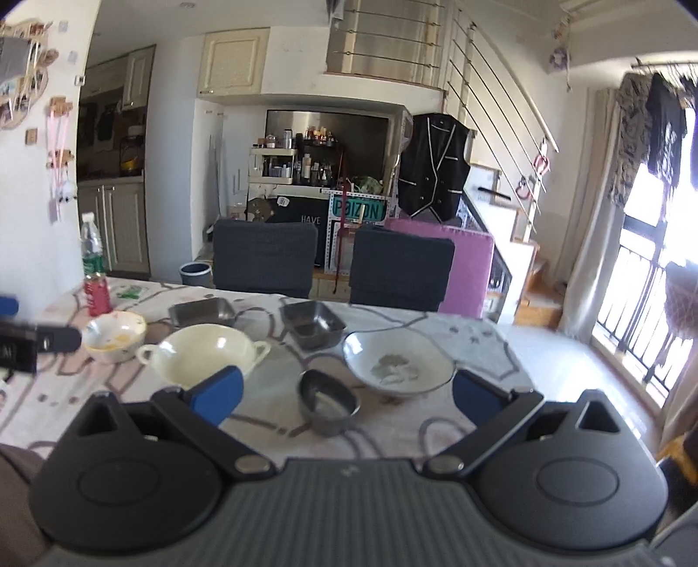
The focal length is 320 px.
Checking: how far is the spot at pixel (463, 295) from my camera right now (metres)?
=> 2.16 m.
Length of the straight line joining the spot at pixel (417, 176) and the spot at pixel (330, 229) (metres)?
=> 0.70 m.
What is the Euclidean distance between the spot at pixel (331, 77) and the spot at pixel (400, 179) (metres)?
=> 0.86 m.
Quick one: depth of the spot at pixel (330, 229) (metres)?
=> 2.23 m.
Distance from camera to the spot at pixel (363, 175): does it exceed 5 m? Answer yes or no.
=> No.
